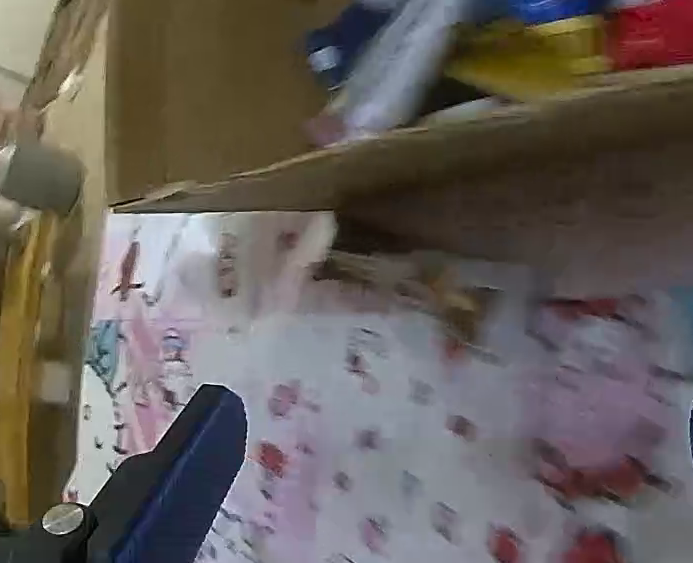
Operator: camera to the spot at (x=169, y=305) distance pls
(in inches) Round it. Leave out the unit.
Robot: 12
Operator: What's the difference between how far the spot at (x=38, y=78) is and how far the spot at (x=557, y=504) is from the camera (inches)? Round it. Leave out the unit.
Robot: 85
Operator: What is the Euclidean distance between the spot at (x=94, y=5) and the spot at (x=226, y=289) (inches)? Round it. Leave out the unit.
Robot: 92
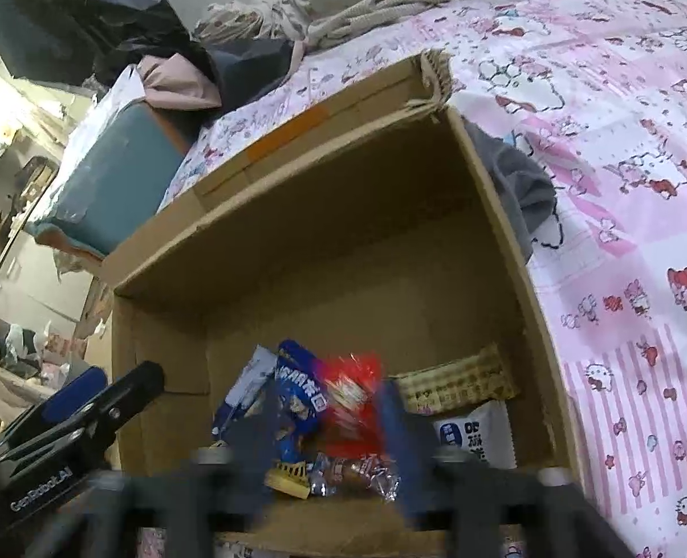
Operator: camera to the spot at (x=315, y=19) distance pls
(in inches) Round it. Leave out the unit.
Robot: 30
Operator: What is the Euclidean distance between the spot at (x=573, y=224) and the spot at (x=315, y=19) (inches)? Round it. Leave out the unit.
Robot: 36
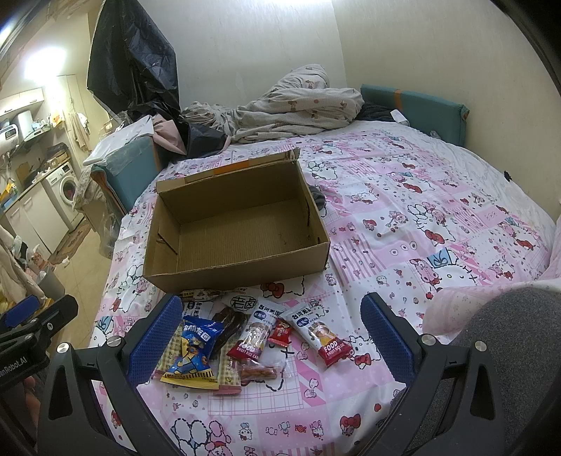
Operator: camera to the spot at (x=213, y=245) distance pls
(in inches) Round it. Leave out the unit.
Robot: 17
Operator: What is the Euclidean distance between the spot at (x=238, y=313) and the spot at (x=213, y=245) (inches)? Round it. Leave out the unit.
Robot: 6
